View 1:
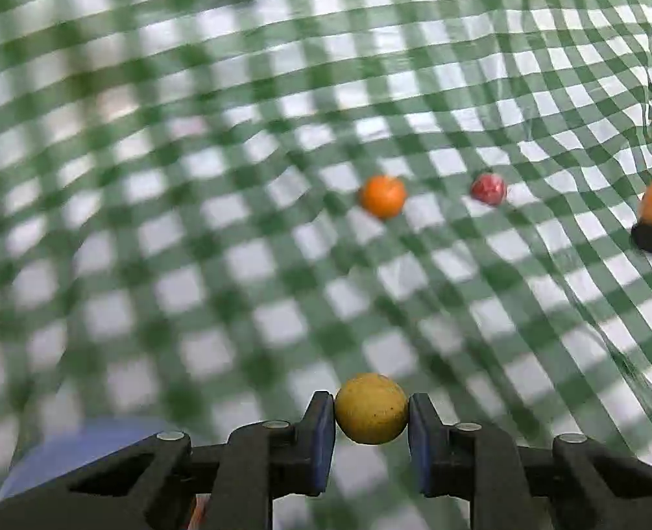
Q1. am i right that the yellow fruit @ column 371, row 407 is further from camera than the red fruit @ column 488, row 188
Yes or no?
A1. No

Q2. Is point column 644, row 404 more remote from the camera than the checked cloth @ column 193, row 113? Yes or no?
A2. No

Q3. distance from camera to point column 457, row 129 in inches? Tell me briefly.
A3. Estimated at 20.0 inches.

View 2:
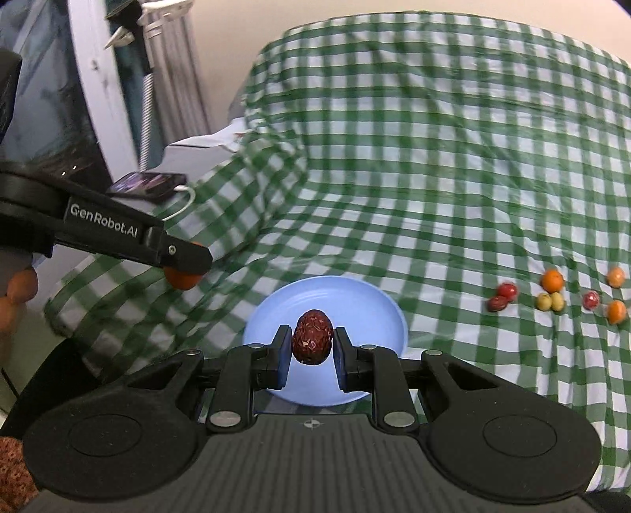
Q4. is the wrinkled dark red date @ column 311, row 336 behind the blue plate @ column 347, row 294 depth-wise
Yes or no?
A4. No

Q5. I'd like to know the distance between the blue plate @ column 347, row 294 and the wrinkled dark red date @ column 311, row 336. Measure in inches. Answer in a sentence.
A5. I'd say 11.4 inches.

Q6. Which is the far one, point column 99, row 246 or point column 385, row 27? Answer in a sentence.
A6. My answer is point column 385, row 27.

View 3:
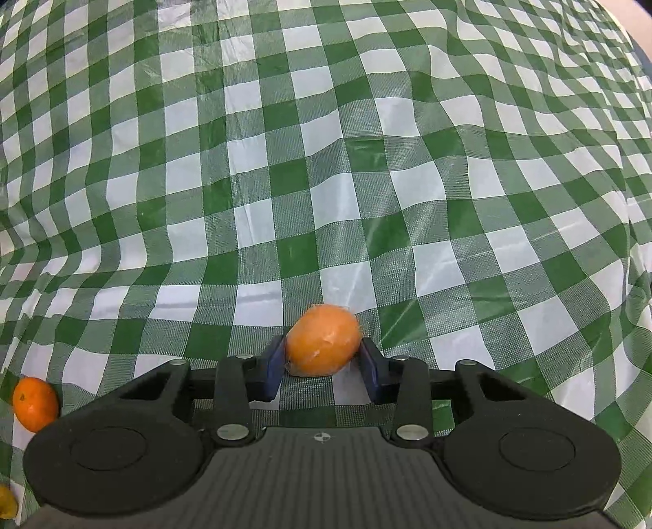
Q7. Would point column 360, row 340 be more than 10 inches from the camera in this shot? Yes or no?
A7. No

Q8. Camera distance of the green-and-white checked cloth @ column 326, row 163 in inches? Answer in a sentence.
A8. The green-and-white checked cloth @ column 326, row 163 sits about 8.0 inches away.

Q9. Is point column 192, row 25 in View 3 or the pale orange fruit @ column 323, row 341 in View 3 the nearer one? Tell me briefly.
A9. the pale orange fruit @ column 323, row 341 in View 3

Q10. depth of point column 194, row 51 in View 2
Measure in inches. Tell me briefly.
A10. 33.2 inches or so.

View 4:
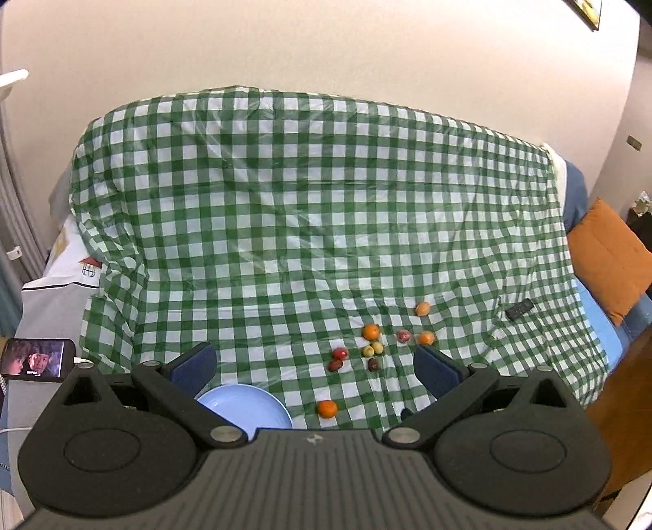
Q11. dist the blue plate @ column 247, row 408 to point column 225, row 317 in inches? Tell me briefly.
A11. Somewhere around 9.1 inches.

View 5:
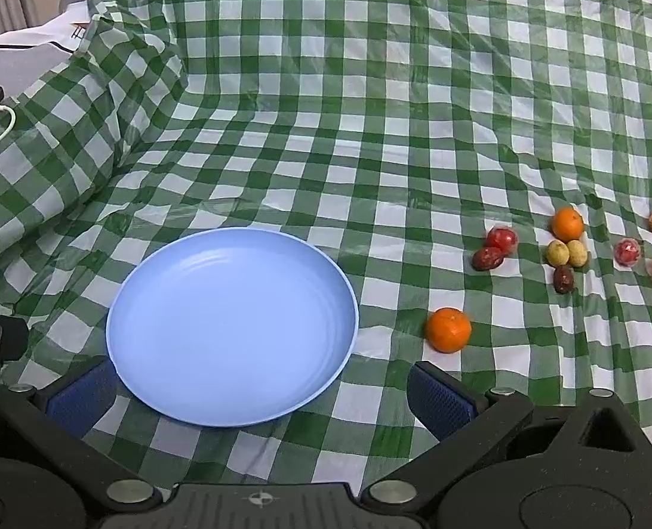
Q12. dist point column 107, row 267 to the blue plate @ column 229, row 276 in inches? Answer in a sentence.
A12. That's roughly 4.8 inches.

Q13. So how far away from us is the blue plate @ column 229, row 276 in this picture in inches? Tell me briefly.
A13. Approximately 15.5 inches.

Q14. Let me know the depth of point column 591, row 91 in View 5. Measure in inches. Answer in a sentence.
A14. The camera is 20.9 inches from point column 591, row 91 in View 5.

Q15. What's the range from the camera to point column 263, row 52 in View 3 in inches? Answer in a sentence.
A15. It's roughly 8.6 inches from the lens.

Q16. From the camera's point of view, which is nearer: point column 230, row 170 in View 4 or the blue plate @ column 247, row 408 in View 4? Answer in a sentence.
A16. The nearer one is the blue plate @ column 247, row 408 in View 4.

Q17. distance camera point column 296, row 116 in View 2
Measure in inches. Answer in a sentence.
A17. That's 25.9 inches.

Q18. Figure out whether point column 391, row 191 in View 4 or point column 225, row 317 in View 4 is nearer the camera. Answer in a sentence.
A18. The nearer one is point column 225, row 317 in View 4.

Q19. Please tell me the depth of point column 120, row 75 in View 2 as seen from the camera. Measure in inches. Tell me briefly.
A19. 27.9 inches or so.

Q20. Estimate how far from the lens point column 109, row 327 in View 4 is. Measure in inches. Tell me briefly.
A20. Roughly 18.7 inches from the viewpoint.

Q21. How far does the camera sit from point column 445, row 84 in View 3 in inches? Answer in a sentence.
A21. It's 8.5 inches away.

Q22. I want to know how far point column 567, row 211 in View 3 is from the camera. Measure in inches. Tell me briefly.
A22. Approximately 6.5 inches.

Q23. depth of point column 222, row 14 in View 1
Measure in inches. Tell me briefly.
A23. Roughly 17.2 inches.

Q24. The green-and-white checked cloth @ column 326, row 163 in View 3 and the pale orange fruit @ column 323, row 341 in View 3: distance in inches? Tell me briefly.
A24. roughly 5.1 inches

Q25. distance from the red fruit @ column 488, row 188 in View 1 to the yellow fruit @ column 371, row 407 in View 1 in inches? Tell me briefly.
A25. roughly 14.2 inches

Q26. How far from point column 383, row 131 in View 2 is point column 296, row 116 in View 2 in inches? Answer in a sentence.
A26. The distance is about 8.6 inches.

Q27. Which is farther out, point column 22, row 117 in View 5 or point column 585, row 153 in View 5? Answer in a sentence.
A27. Point column 585, row 153 in View 5 is further.

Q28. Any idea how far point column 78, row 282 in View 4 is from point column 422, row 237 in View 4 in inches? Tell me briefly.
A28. 33.7 inches or so.

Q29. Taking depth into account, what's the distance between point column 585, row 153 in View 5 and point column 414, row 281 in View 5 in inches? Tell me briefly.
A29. About 14.0 inches, straight-line.

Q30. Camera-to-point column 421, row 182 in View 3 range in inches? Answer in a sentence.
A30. Its depth is about 8.0 inches.

